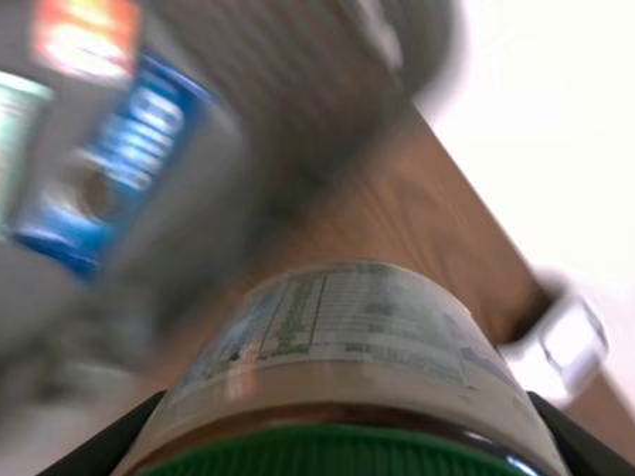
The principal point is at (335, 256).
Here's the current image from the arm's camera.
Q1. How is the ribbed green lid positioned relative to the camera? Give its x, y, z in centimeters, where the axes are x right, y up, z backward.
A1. (-0.4, -2.3, -4.9)

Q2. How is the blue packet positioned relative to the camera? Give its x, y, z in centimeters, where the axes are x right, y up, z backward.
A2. (-20.5, 4.0, -37.8)

